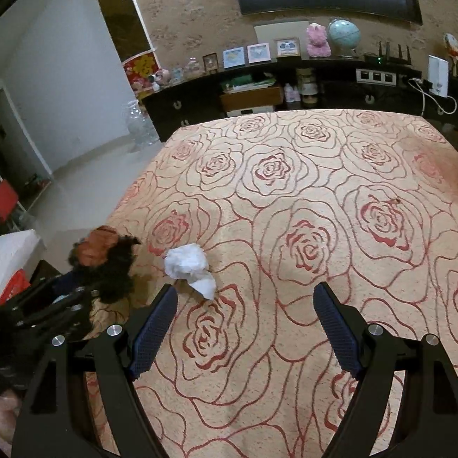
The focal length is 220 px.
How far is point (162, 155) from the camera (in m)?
0.426
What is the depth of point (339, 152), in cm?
29.9
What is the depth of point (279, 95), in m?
1.068
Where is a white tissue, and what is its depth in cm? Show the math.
Position in the image: (191, 268)
Opposite edges: (186, 282), (204, 252)
Span in the image = √((204 - 186)² + (282 - 252)²) = 35 px
Actual span ≈ 3.3 cm
Depth = focal length × actual span / span in the image = 220 × 3.3 / 35 = 20.7 cm
